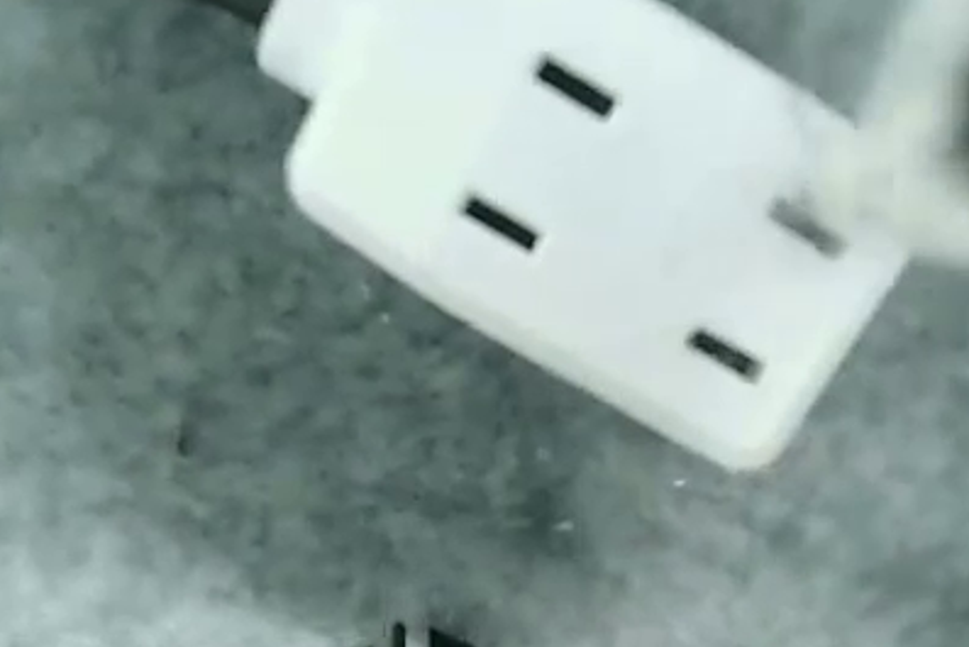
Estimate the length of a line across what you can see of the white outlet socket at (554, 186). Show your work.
Actual size ≈ 2.8 cm
Edge pixels: (470, 324), (666, 6)
Size in pixels = sqrt((666 - 470)^2 + (324 - 6)^2) = 374 px
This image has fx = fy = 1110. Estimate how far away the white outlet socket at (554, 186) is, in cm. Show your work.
Distance = focal length * actual size / size in pixels = 1110 * 2.8 / 374 = 8.3 cm
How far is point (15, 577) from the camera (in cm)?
11.7
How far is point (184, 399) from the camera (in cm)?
10.9
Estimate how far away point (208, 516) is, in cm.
11.4
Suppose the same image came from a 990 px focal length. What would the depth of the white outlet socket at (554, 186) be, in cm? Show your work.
Distance = focal length * actual size / size in pixels = 990 * 2.8 / 374 = 7.4 cm
